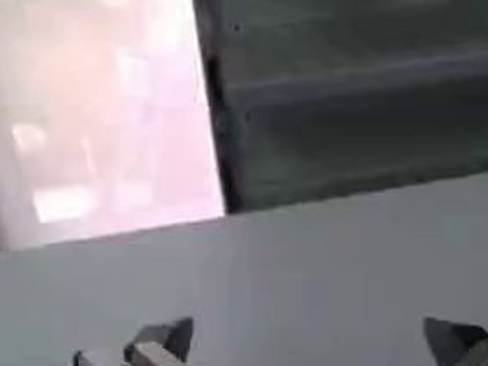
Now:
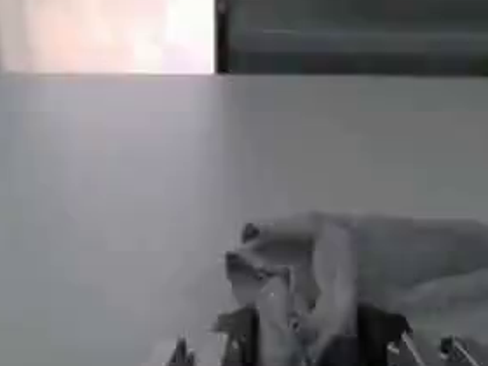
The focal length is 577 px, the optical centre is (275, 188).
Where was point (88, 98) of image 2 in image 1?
[56, 310]
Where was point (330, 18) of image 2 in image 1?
[334, 47]
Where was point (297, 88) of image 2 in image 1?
[350, 228]
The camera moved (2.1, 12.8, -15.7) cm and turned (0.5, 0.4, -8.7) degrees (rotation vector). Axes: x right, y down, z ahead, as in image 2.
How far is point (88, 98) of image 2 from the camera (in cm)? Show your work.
In image 1: (56, 310)
Lens distortion: small
With the camera's turn undone = (56, 310) rotated by (-0.5, -0.4, 8.7) degrees = (35, 281)
Parallax in y = 281 - 98 = 183 px
Pixels from centre = 281 - 188 = 93 px
Depth = (focal length · move down - pixels from centre · move ahead) / parallax = (577 · 12.8 - 93 · (-15.7)) / 183 = (7385.6 - (-1460.1)) / 183 = 8845.7 / 183 = 48.3 cm
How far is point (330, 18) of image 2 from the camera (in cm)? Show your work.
In image 1: (334, 47)
Lens distortion: small
With the camera's turn undone = (334, 47) rotated by (-0.5, -0.4, 8.7) degrees = (350, 63)
Parallax in y = 63 - 18 = 45 px
Pixels from centre = 63 - 188 = -125 px
Depth = (focal length · move down - pixels from centre · move ahead) / parallax = (577 · 12.8 - (-125) · (-15.7)) / 45 = (7385.6 - 1962.5) / 45 = 5423.1 / 45 = 120.5 cm
